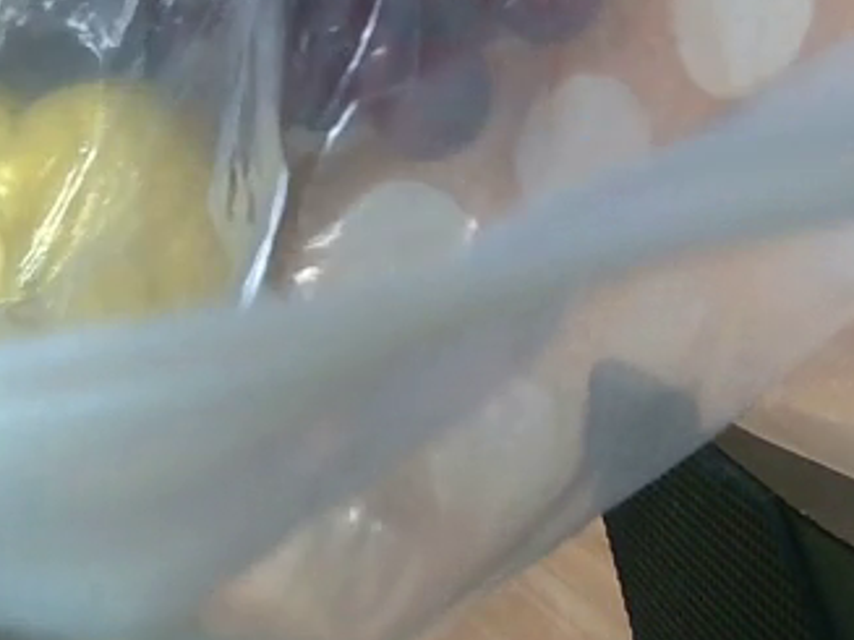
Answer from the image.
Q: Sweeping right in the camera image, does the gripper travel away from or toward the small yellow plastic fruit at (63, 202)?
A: away from
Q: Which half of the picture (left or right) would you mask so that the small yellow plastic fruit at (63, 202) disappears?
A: left
